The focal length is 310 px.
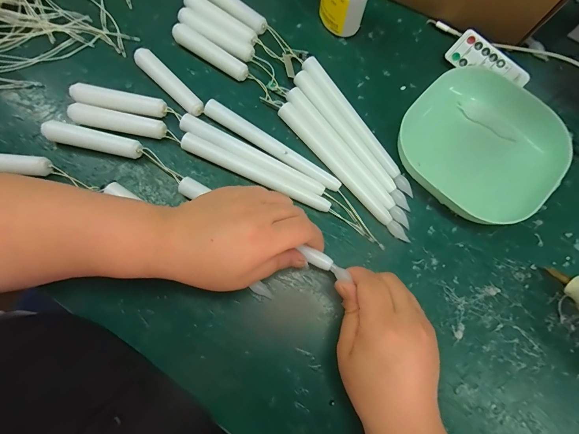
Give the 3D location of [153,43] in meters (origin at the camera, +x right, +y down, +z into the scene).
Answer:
(-0.151, -0.193, 0.346)

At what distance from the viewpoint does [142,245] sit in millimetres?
224

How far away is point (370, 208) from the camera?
0.294m

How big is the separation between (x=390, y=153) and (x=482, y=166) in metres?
0.109

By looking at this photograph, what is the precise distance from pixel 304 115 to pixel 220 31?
130mm

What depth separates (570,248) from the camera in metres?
0.299

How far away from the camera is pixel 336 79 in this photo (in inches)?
13.29

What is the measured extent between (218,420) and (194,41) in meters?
0.363

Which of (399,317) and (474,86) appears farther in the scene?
(474,86)

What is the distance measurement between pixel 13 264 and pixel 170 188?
130mm

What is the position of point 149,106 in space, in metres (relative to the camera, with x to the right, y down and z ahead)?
(-0.138, -0.109, 0.307)

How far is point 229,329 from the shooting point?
267mm

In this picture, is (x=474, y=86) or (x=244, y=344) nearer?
(x=244, y=344)

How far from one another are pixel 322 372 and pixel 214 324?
3.91 inches

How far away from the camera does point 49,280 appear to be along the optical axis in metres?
0.249

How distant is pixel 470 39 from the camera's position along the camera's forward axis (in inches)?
13.27

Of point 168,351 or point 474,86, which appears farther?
point 474,86

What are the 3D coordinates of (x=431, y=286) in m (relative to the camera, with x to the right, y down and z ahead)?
(0.129, 0.064, 0.283)

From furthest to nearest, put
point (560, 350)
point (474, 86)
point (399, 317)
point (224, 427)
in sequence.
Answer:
point (474, 86)
point (560, 350)
point (224, 427)
point (399, 317)

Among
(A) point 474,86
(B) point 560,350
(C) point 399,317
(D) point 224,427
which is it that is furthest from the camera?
(A) point 474,86

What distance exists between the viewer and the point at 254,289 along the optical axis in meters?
0.273

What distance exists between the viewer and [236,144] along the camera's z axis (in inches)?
12.18

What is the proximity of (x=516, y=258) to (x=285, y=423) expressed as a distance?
25.5 centimetres
